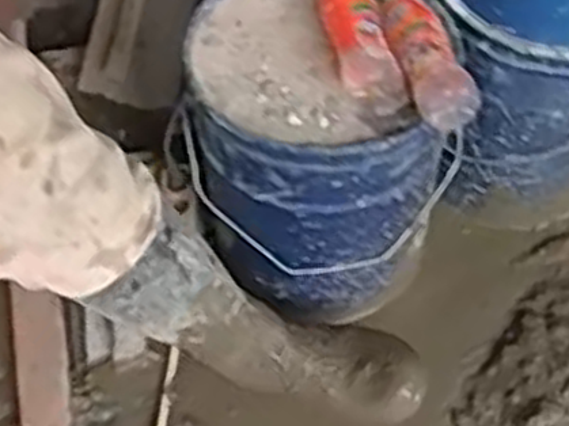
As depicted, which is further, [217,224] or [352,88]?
[217,224]

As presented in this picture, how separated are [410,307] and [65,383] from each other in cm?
44.4

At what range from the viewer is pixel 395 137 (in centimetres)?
98.6

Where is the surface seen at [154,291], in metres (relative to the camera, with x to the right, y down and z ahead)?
(-0.115, 0.069, 0.888)

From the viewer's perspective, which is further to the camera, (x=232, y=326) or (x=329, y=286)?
(x=329, y=286)

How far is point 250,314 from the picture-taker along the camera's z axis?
1.01 m

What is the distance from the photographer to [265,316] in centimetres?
105.2

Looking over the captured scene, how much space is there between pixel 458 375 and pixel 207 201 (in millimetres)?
387

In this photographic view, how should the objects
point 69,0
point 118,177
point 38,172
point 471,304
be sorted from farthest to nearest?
point 69,0, point 471,304, point 118,177, point 38,172

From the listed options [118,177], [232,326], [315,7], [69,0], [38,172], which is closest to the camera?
[38,172]

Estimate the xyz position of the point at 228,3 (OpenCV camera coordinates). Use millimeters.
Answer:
(-65, -243, 1130)

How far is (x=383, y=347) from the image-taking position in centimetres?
108.1

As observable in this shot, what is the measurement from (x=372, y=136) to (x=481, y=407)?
0.40 metres

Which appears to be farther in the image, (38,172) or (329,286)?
(329,286)

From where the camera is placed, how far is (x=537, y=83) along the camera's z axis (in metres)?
1.11

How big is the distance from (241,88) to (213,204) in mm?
161

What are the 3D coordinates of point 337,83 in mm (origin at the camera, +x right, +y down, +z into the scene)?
(57, -139, 1042)

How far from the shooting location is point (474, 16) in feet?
3.61

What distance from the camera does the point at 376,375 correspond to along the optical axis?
106.0cm

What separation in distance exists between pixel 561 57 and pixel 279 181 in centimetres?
34.6

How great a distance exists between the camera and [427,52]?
3.275 ft

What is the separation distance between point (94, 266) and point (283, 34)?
0.42m

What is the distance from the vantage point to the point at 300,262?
1.16 meters
